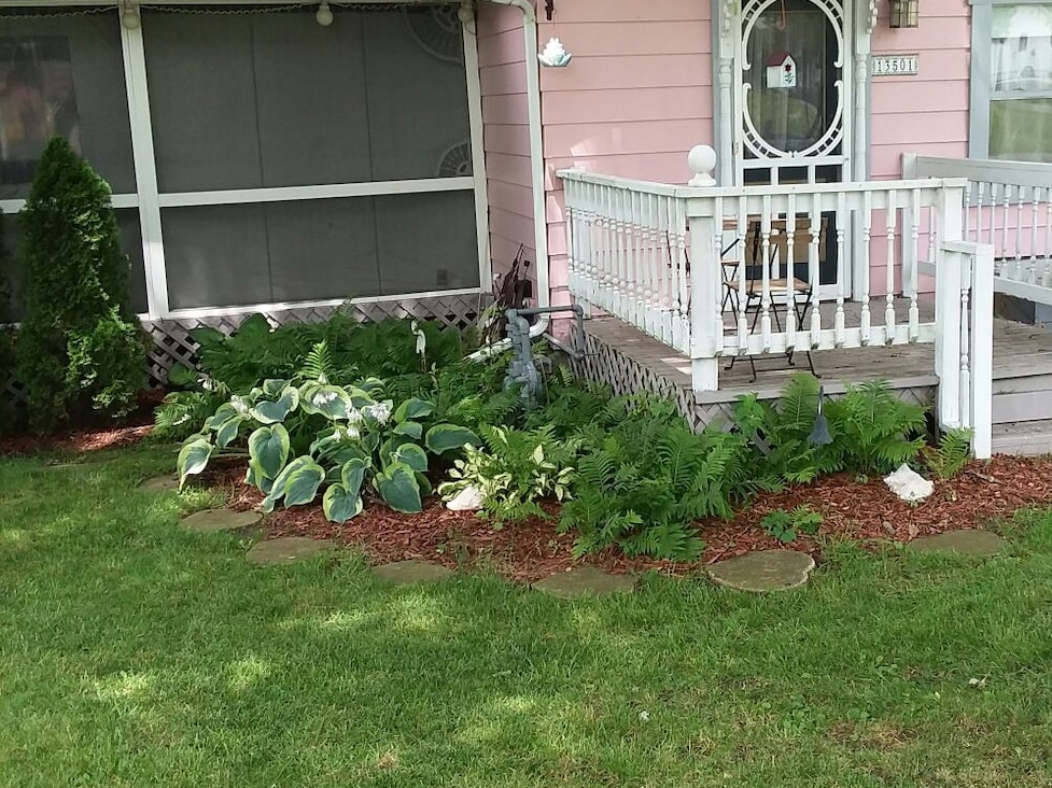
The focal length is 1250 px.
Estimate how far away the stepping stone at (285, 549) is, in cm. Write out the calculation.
Edge pixels: (247, 552), (334, 546)
Physical span ≈ 39.8 cm
Span in pixels = √((334 - 247)² + (552 - 546)²) = 87 px
Distance from the camera = focal length × physical span / span in pixels = 1250 × 39.8 / 87 = 571.8 cm
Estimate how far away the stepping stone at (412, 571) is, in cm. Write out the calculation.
Edge pixels: (372, 574), (452, 571)
Physical span ≈ 34.2 cm
Span in pixels = √((452 - 372)² + (574 - 571)²) = 80 px
Distance from the camera = focal length × physical span / span in pixels = 1250 × 34.2 / 80 = 534.4 cm
